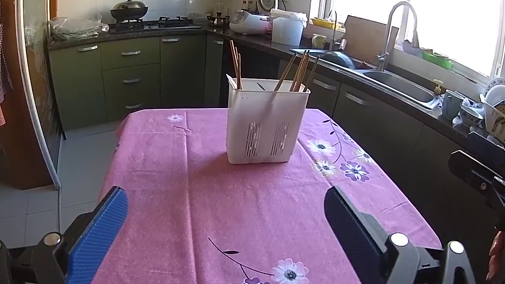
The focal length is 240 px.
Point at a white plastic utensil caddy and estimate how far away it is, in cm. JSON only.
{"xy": [267, 125], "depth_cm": 43.1}
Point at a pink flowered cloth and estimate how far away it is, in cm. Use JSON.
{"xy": [189, 218], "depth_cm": 34.1}
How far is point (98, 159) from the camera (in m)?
1.524
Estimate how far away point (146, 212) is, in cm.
34.2
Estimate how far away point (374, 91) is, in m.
0.789
